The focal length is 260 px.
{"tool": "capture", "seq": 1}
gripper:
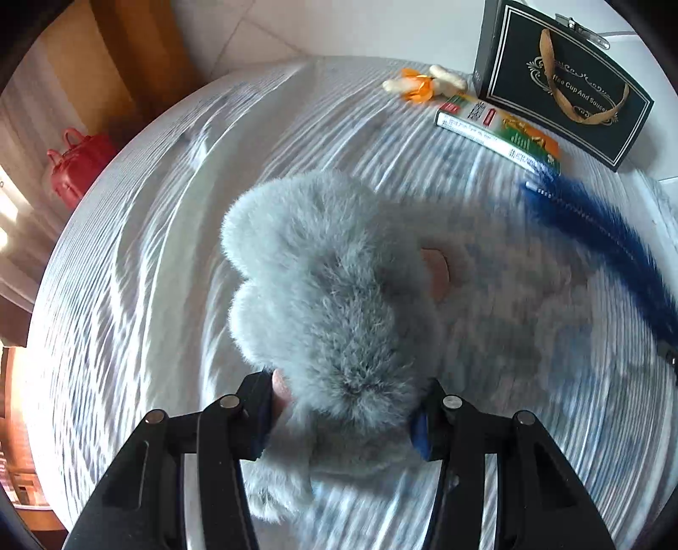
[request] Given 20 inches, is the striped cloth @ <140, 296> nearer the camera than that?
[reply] yes
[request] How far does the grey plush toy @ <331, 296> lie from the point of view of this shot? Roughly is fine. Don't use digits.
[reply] three inches
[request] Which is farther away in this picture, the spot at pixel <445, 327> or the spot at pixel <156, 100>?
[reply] the spot at pixel <156, 100>
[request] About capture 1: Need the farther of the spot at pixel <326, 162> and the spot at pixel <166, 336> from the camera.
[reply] the spot at pixel <326, 162>
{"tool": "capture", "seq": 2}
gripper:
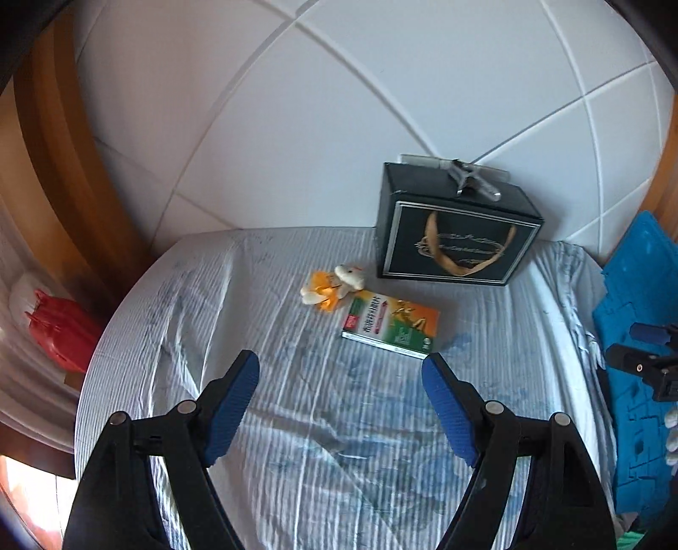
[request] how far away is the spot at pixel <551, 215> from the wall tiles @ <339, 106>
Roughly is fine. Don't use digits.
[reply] twenty-one inches
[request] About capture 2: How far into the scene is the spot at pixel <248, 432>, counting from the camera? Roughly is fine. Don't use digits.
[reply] eleven inches
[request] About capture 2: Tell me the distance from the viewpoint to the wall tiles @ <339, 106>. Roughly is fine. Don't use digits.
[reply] thirteen inches
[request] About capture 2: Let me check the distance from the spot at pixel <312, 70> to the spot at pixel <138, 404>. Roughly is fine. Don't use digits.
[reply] twenty-three inches
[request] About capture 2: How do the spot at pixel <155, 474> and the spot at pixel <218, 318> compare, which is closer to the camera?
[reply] the spot at pixel <155, 474>
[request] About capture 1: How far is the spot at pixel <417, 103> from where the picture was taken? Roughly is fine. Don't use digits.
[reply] nine inches
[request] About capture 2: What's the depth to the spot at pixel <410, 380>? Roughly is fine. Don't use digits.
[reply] thirteen inches
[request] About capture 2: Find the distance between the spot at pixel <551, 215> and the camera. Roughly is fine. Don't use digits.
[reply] eighteen inches
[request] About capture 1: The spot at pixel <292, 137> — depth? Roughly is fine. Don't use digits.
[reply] nine inches
